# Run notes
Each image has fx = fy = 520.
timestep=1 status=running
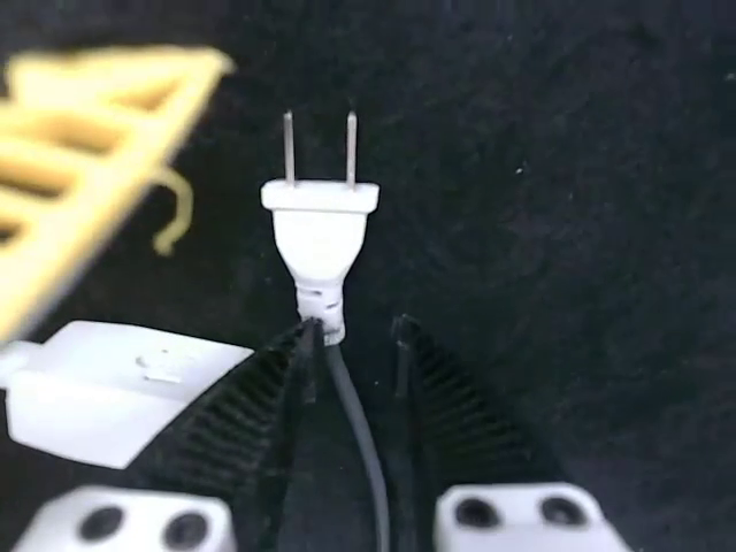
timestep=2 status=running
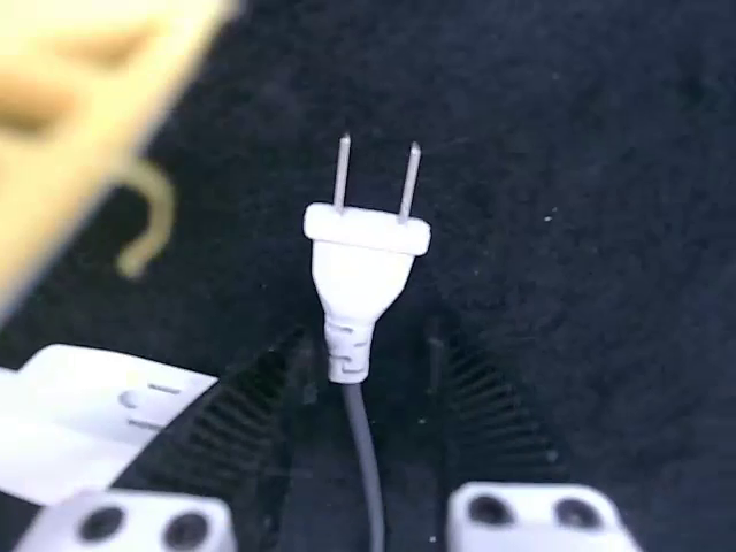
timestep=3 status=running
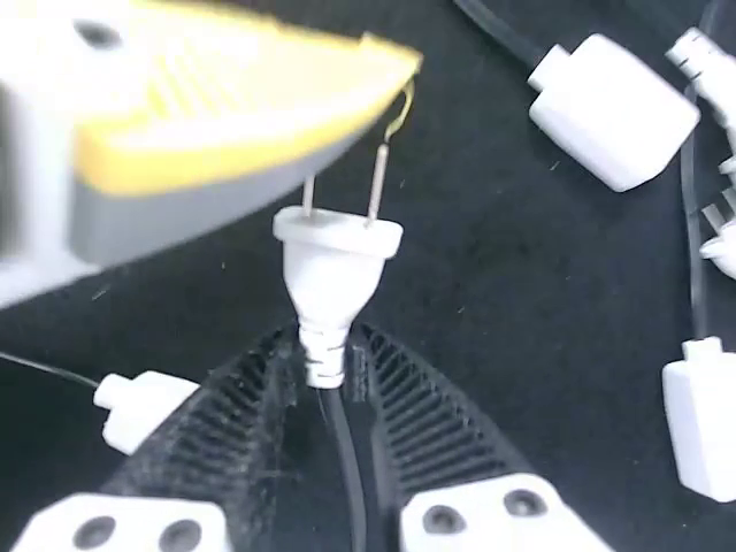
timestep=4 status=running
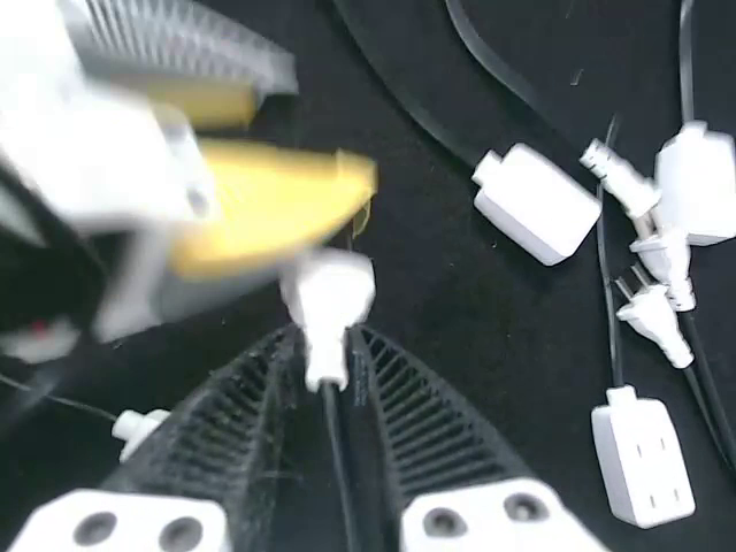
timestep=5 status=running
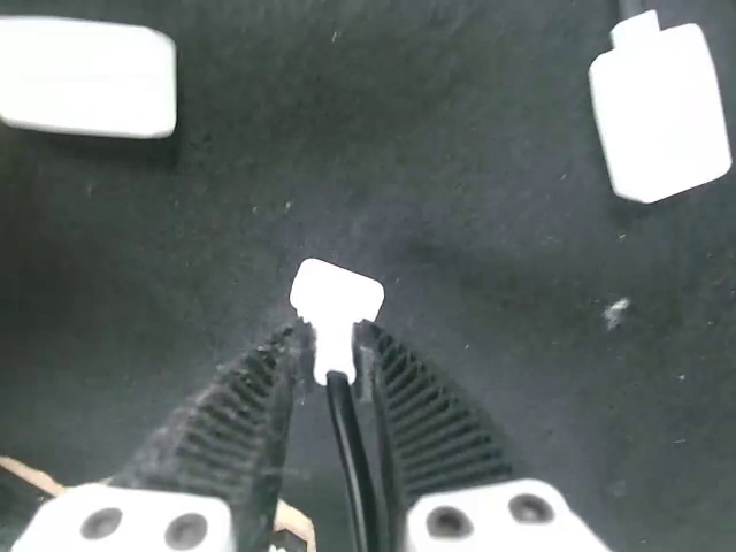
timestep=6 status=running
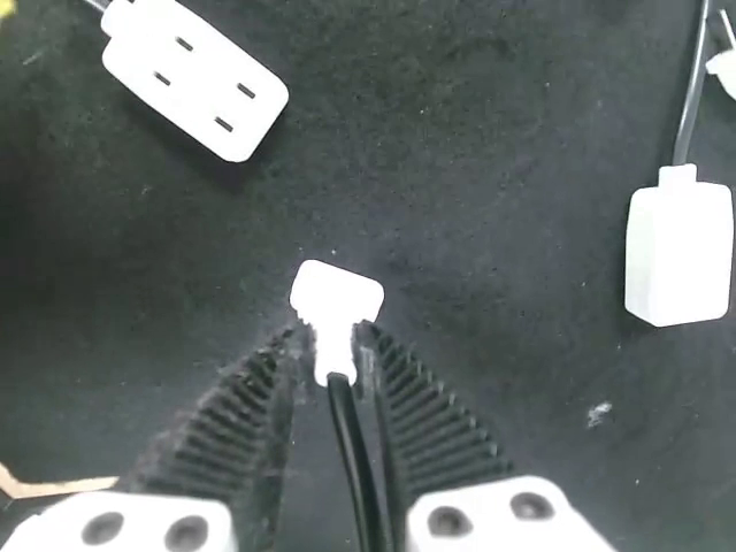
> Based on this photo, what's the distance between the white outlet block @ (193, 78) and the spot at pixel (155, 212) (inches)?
1.9 inches
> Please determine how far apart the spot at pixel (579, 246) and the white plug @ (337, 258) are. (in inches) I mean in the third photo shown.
4.9 inches
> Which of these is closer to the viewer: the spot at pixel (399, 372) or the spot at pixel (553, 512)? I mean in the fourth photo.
The spot at pixel (553, 512)
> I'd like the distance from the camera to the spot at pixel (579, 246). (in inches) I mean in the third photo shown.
7.9 inches
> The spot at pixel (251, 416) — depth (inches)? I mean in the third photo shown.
3.7 inches
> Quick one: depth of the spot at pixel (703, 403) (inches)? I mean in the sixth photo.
8.7 inches
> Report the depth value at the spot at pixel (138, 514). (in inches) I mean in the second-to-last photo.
2.8 inches
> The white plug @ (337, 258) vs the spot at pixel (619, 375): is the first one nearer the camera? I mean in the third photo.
Yes
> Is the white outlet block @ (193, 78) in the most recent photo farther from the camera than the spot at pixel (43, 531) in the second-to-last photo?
Yes
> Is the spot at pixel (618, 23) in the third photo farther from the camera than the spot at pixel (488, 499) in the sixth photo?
Yes
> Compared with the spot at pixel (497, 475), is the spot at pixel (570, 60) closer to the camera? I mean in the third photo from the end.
No
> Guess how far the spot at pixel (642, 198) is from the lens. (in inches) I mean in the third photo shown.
8.0 inches
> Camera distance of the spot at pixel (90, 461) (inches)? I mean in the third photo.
7.0 inches
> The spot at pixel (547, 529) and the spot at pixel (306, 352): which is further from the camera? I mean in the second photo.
The spot at pixel (306, 352)
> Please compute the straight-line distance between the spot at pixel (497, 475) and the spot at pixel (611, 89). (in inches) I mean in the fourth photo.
9.5 inches
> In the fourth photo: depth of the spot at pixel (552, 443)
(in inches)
9.3 inches
